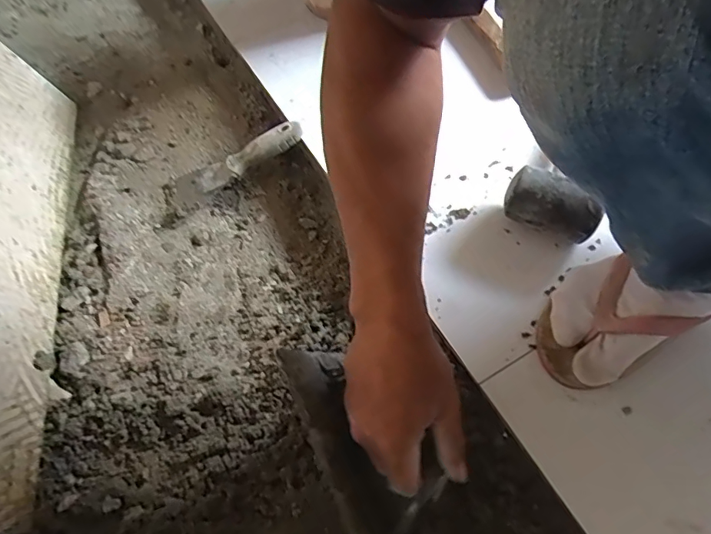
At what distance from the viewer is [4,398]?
1.568 feet

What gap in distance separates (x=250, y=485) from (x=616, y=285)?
37.3cm

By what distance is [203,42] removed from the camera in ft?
2.717

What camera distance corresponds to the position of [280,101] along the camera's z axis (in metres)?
0.655

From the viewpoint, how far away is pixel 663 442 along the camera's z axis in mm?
402

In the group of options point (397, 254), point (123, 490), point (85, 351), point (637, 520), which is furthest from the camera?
point (85, 351)

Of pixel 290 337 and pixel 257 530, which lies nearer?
pixel 257 530

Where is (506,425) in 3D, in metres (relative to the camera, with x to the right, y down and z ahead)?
(0.136, 0.142, 0.432)

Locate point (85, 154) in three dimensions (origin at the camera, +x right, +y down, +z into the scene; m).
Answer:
(-0.386, -0.162, 0.727)

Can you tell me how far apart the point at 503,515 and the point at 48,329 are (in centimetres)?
50.1

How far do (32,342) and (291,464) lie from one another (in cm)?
30.8

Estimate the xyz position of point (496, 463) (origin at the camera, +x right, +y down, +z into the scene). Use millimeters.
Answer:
(121, 167, 410)

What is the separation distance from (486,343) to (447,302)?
0.056m

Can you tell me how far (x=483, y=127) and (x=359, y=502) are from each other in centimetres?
46.5

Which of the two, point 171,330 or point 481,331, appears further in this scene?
point 171,330

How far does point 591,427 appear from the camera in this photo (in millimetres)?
419

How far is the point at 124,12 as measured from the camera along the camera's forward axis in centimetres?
93.3

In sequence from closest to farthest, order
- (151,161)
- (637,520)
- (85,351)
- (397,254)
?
(397,254)
(637,520)
(85,351)
(151,161)

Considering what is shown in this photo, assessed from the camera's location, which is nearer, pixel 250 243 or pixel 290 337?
pixel 290 337

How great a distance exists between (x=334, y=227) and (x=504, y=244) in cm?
20.2

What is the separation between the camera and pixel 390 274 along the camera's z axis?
0.310 meters

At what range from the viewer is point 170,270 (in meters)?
0.610

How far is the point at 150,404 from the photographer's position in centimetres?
51.4
